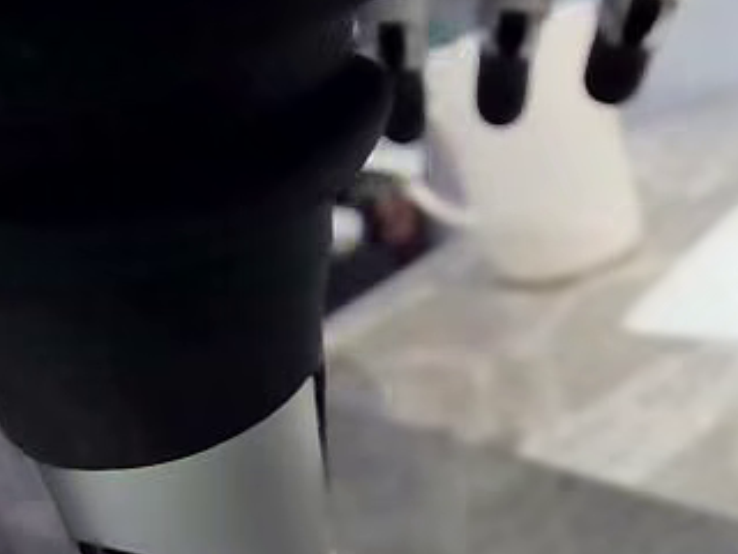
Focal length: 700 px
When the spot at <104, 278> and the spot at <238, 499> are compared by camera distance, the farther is the spot at <238, 499>.
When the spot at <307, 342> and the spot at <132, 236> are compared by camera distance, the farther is the spot at <307, 342>.
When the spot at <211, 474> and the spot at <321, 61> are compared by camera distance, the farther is the spot at <211, 474>.
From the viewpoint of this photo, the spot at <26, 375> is 78 millimetres away.
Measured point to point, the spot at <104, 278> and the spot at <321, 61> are 29 millimetres apart.
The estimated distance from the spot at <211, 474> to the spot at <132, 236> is 36 millimetres.
